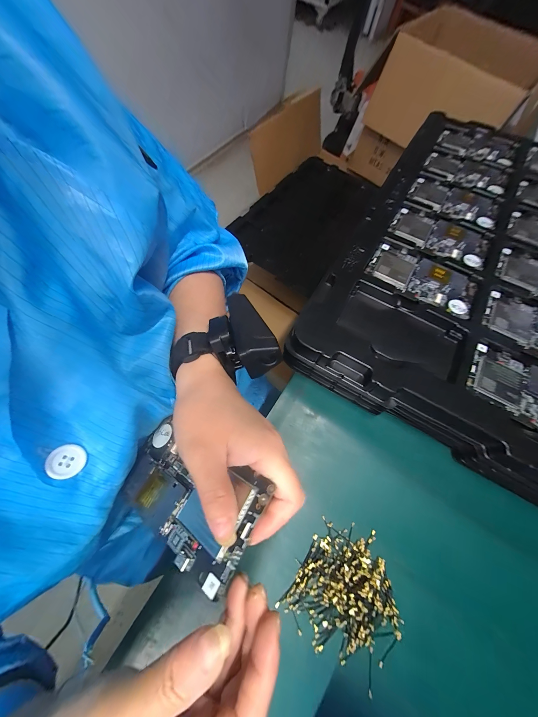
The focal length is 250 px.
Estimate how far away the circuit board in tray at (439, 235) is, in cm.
33.9
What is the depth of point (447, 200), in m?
0.37
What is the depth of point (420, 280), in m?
0.30
